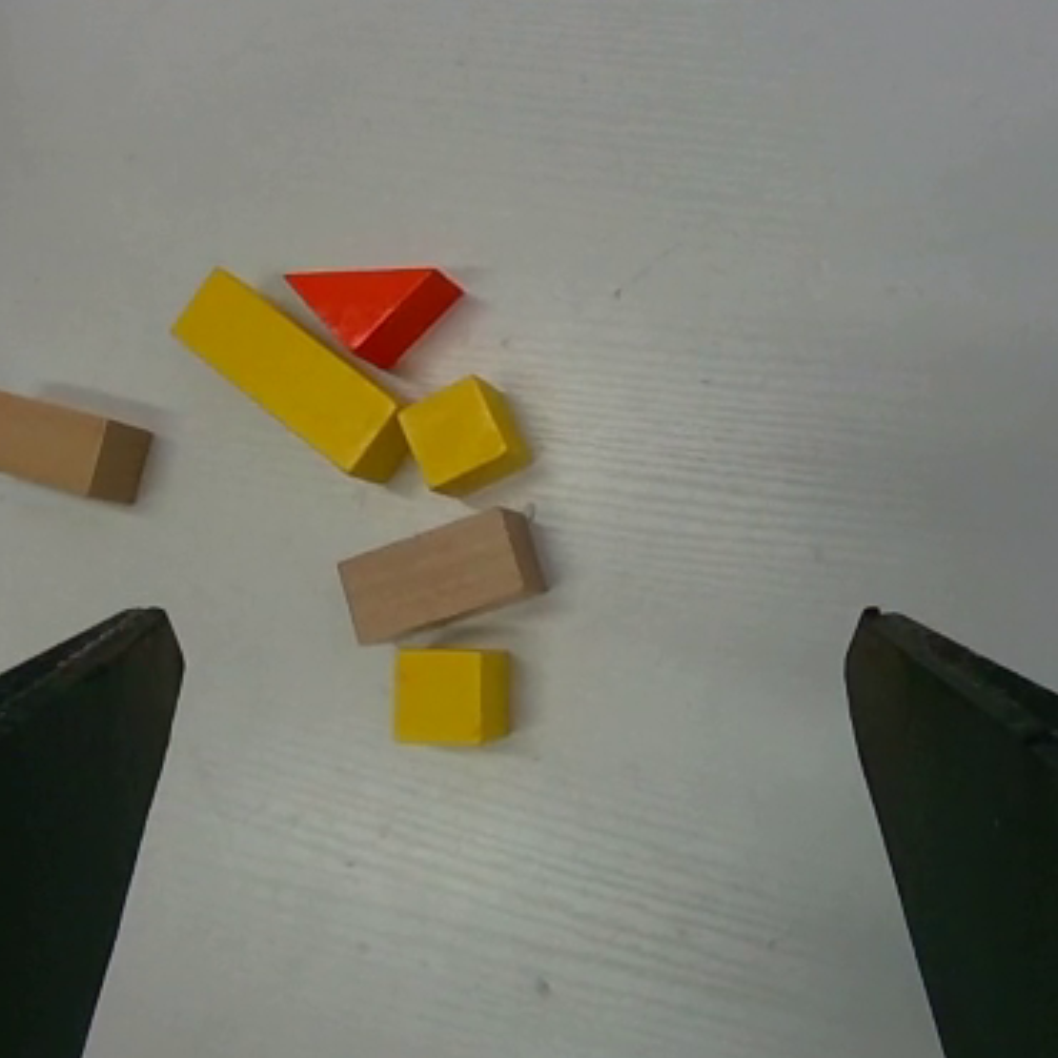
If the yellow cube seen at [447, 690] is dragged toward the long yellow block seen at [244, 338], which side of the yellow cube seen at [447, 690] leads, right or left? left
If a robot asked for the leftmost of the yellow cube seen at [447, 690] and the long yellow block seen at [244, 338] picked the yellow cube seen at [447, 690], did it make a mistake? yes
